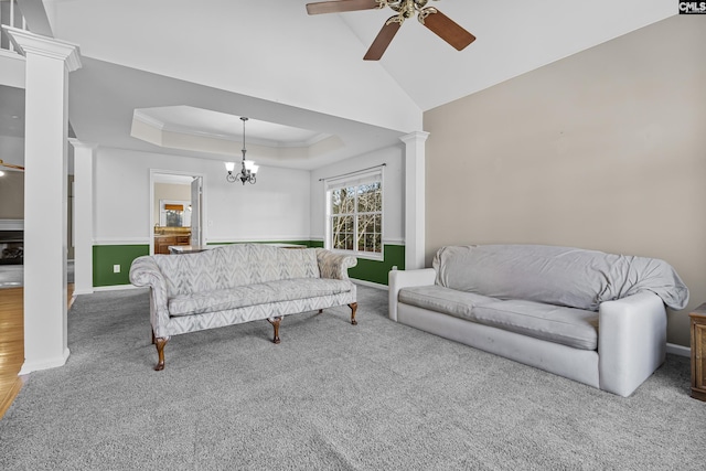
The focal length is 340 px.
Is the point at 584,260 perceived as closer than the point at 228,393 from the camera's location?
No

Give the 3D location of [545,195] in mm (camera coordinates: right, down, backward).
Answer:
(1944, -401, -3391)

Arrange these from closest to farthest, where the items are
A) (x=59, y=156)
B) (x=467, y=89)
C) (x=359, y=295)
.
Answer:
(x=59, y=156)
(x=467, y=89)
(x=359, y=295)

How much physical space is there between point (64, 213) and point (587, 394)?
3847 millimetres

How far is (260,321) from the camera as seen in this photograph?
12.2ft

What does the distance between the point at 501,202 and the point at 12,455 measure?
163 inches

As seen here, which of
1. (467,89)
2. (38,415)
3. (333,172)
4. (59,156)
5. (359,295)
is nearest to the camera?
(38,415)

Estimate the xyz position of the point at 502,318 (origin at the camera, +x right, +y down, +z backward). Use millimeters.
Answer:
(1168, 646, -2623)

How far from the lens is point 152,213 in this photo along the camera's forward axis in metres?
5.87

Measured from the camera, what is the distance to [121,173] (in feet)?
18.4

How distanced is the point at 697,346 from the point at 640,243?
3.62 feet

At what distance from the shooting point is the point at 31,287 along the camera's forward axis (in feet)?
7.86

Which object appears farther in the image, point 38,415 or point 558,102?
point 558,102

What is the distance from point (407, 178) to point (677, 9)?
2.91 meters

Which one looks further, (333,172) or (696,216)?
(333,172)

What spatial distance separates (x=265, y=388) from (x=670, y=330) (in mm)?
3170

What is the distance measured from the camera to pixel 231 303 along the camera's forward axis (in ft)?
9.38

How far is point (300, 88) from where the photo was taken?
3701 millimetres

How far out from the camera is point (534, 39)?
325cm

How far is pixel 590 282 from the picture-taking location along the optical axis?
270cm

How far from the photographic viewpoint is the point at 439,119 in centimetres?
448

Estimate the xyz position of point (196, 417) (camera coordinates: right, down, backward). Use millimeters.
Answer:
(-829, 967, -1783)

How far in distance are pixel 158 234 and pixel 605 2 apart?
31.4ft
